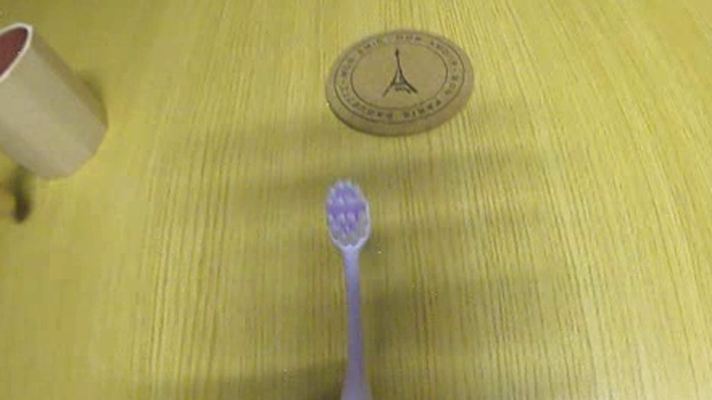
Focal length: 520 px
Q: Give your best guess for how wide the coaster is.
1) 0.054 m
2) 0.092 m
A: 2
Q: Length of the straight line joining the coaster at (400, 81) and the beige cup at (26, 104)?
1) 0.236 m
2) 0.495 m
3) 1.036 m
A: 1
